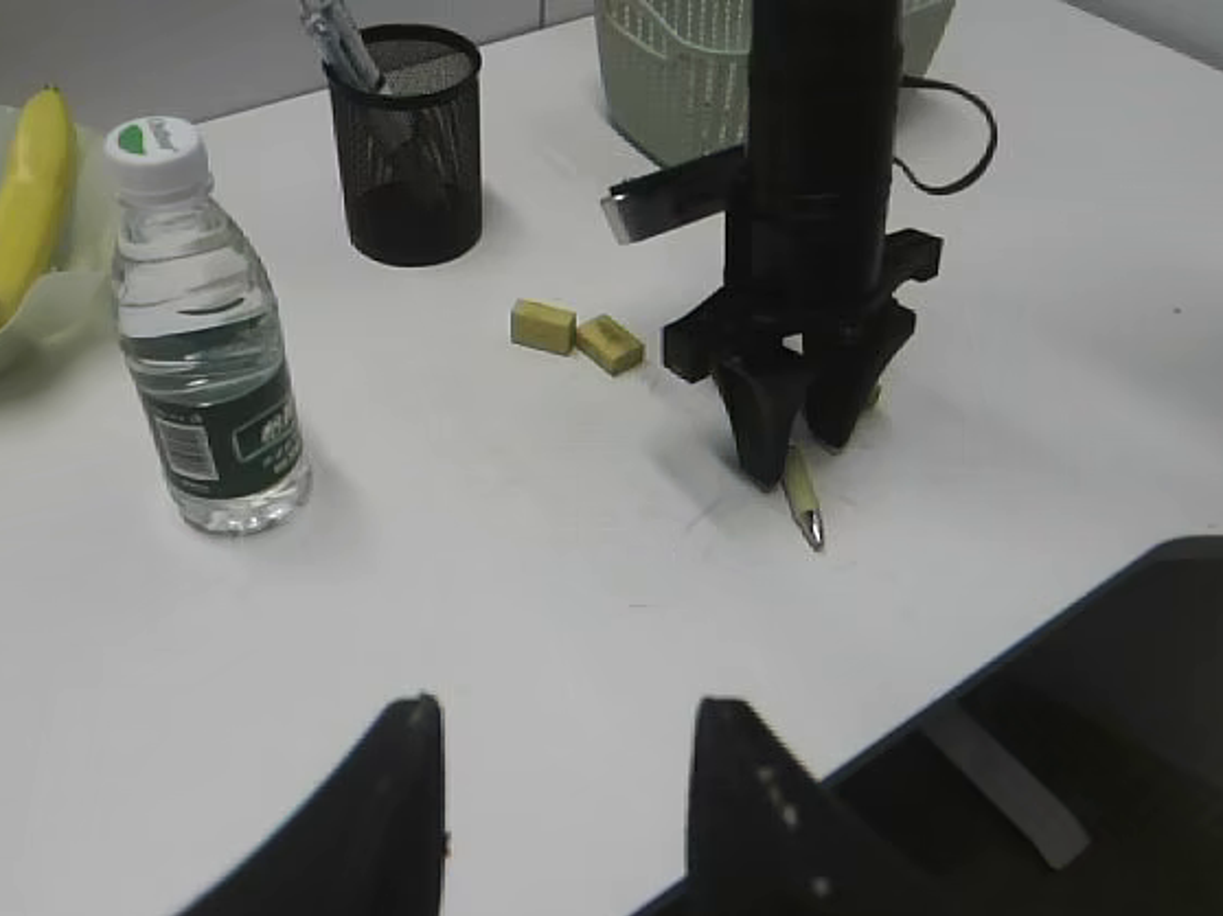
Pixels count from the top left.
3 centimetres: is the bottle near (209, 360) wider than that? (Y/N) Y.
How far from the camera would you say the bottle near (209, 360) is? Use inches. Roughly 15.5 inches.
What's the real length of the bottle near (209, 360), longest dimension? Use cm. Roughly 17.2 centimetres.
